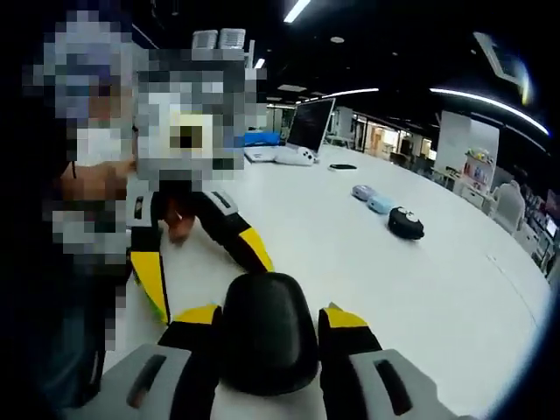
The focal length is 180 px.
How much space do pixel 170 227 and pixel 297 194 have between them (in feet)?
0.78

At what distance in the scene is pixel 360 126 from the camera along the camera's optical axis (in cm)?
476.4

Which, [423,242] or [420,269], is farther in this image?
[423,242]

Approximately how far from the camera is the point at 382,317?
0.399 ft

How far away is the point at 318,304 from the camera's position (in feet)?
0.45

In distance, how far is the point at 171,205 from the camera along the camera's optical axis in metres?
0.17

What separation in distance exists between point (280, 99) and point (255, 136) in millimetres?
5358

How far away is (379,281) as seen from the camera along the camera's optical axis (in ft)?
0.52

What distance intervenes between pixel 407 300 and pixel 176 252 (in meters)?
0.25

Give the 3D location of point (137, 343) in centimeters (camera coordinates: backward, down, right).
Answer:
(-8.6, 9.1, -10.1)

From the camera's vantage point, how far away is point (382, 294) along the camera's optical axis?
144mm

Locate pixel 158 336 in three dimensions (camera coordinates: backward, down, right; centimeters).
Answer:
(-9.8, 8.5, -8.5)

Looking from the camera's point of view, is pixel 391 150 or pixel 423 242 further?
pixel 391 150

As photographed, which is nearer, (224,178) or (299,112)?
(224,178)

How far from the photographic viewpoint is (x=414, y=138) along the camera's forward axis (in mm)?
3857

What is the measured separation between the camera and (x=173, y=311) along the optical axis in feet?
0.39

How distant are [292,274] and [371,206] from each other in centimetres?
23.0
